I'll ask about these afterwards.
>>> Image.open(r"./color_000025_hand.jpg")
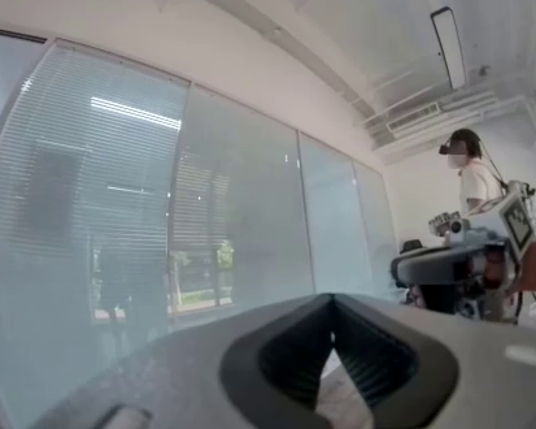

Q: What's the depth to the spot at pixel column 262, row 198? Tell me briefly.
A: Roughly 1.39 meters.
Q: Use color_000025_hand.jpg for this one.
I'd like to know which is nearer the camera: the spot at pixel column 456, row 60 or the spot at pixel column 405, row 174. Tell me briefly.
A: That's the spot at pixel column 456, row 60.
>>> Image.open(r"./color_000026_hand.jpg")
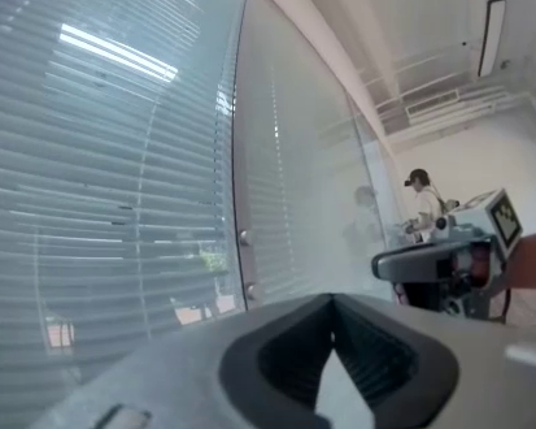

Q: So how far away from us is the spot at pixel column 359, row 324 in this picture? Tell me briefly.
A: It's about 0.08 meters away.
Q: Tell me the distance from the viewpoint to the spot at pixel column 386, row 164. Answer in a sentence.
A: The spot at pixel column 386, row 164 sits about 1.86 meters away.
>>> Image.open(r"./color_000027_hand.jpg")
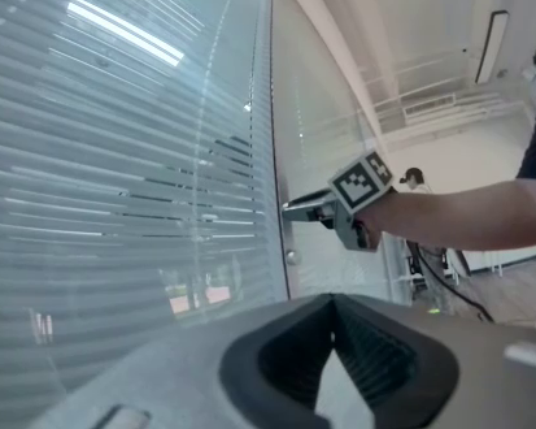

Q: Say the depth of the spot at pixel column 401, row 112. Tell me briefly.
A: Around 2.46 meters.
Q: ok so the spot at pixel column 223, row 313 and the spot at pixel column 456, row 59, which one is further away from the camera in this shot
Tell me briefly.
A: The spot at pixel column 456, row 59.
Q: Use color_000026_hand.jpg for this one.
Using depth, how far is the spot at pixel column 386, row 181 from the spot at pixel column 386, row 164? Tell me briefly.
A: Best guess: 0.40 meters.
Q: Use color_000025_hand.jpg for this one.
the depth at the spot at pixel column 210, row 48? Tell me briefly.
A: 1.35 meters from the camera.
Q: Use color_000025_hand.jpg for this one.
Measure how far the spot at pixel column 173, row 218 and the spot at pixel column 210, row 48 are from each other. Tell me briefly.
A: Roughly 1.41 meters in a straight line.
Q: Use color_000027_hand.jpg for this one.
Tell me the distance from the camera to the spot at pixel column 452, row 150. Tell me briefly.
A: 2.17 meters, roughly.
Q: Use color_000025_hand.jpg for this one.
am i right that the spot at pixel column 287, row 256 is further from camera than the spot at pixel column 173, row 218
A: yes
